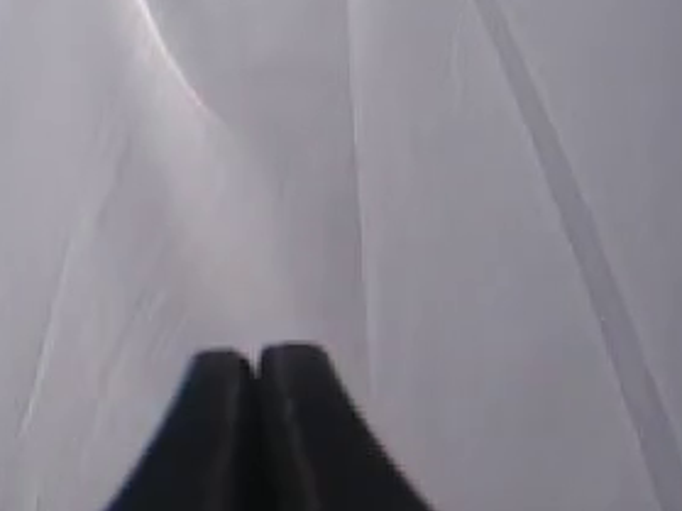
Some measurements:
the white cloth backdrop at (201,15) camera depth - 89.1 centimetres
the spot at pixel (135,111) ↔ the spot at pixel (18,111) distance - 9.1 centimetres
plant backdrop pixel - not in this picture
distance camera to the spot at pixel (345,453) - 9.6 centimetres
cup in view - no
